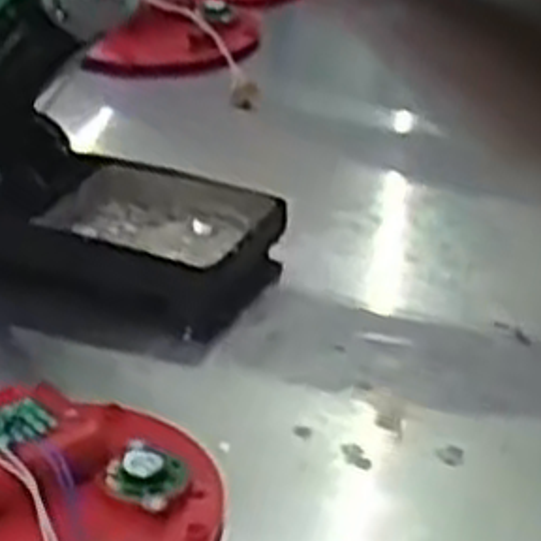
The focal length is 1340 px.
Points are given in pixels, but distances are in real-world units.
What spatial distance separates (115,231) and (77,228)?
0.024m

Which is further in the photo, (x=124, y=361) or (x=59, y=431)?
(x=124, y=361)

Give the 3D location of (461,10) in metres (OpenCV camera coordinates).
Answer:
(0.132, -0.179, 0.937)

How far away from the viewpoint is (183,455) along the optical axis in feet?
1.568

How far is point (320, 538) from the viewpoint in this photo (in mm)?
451

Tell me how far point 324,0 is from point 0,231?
526 millimetres

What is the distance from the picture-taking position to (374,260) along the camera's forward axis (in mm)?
1244

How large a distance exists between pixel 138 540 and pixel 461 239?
58.9 cm

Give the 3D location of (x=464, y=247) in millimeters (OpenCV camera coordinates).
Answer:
(144, -17, 988)

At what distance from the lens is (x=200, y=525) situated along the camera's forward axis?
0.442 metres

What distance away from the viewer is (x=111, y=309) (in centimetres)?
60.1

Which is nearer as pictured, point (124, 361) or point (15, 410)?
point (15, 410)

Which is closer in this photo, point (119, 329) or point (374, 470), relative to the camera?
point (374, 470)

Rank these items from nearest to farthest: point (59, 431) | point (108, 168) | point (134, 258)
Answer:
point (59, 431), point (134, 258), point (108, 168)

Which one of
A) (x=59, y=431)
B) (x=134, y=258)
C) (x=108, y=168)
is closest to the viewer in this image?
(x=59, y=431)

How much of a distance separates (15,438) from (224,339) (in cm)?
13.5

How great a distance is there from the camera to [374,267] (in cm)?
125.9

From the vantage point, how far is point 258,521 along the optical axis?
1.518 feet

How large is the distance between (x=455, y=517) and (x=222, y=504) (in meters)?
0.081

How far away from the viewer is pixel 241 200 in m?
0.627

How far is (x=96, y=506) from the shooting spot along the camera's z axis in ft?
1.473

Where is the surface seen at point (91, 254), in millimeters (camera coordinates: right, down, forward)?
(-78, -6, 592)

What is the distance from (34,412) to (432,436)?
0.145 meters
